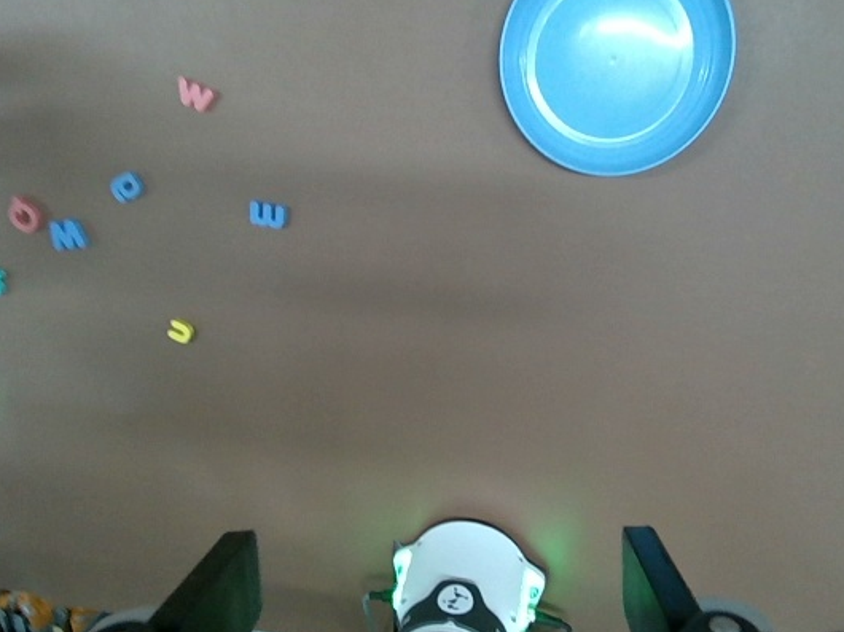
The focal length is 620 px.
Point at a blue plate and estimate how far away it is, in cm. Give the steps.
Pixel: (618, 27)
Opposite edges: (500, 52), (734, 52)
Size in pixels = 734 − 500 = 234 px
Physical size ≈ 19.6 cm
Distance from the camera = focal length × physical size / size in pixels = 620 × 19.6 / 234 = 51.9 cm
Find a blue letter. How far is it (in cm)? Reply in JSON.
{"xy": [67, 231], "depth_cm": 67.2}
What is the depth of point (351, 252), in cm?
64.1
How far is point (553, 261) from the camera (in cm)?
61.5
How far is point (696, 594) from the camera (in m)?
0.74
